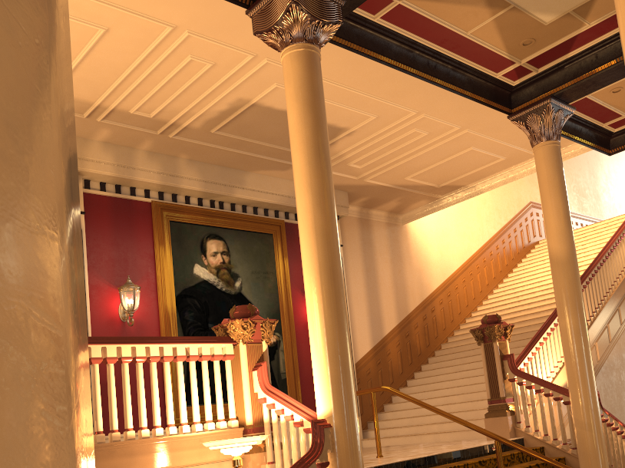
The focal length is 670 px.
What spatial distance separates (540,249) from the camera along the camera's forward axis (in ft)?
56.9

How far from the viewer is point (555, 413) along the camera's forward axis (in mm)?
9874

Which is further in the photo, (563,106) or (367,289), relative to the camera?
(367,289)

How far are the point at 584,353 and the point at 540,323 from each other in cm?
453

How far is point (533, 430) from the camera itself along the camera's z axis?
9267mm

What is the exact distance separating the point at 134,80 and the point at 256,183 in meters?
3.41

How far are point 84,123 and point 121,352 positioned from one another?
4.54 metres

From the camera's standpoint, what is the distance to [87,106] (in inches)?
350

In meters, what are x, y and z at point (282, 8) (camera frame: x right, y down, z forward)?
(-0.27, -1.94, 6.21)

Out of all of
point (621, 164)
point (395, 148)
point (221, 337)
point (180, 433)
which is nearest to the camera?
point (180, 433)

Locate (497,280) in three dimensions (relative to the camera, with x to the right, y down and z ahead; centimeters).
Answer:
(463, 114, 1646)

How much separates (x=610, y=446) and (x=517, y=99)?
484 cm

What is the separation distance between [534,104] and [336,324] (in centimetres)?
501

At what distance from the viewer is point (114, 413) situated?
5529 millimetres

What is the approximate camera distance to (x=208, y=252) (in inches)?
430

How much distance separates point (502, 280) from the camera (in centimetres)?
1662

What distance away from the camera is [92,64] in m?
8.00

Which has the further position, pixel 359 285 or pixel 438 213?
pixel 438 213

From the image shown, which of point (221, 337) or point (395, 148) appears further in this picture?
point (395, 148)

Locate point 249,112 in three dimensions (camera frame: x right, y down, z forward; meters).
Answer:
(-0.85, -1.61, 9.45)

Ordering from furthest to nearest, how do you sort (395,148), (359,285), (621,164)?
1. (621,164)
2. (359,285)
3. (395,148)

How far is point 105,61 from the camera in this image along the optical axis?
7.98 m

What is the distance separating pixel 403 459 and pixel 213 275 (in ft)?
15.8
